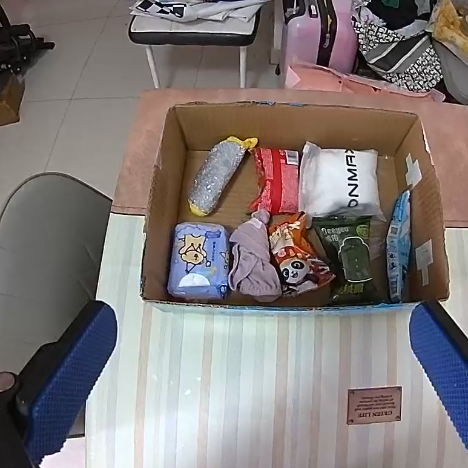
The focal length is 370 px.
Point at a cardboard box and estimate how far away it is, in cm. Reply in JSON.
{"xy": [192, 127], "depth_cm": 50.6}
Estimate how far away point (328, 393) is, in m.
0.420
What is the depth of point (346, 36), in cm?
104.1
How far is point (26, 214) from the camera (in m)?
0.410
